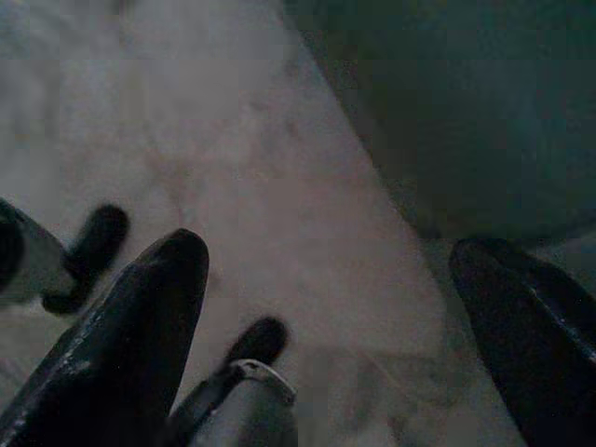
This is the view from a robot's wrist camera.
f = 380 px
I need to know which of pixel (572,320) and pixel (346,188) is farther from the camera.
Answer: Probably pixel (346,188).
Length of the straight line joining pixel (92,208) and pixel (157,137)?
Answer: They're about 168 mm apart.
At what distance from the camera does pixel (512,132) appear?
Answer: Around 251 mm.
